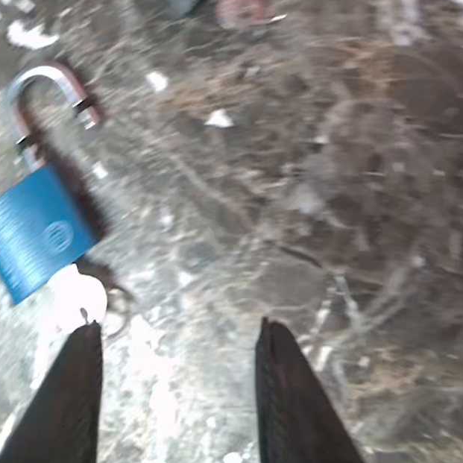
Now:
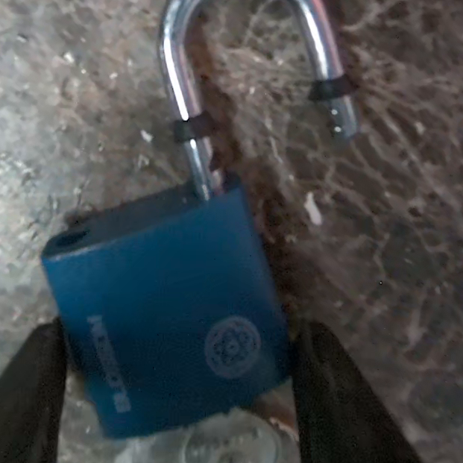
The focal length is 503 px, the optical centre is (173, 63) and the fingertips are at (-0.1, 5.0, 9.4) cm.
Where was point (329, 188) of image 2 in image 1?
[104, 157]
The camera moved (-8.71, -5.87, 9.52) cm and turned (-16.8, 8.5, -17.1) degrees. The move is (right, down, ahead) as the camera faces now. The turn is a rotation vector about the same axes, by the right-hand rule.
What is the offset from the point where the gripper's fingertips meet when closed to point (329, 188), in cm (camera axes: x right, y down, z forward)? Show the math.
In image 1: (104, 157)
Lens distortion: small
Corrected for the turn = (104, 157) rotated by (16.8, -8.5, 17.1) degrees = (24, -26)
Shift in x = 24 - 329 = -305 px
Pixels from centre = 24 - 173 = -149 px
Depth = (focal length × move right - pixels from centre × move ahead) / shift = (503 × (-8.71) - (-149) × 9.52) / (-305) = (-4381.13 - (-1418.48)) / (-305) = -2962.65 / (-305) = 9.7 cm
Right of the camera ≈ 3.0 cm
Down from the camera ≈ 2.2 cm
From the fingertips = (right, down, depth) - fingertips = (3.0, 2.2, 9.7) - (-0.1, 5.0, 9.4) = (3.1, -2.8, 0.3) cm
Between the fingers? no
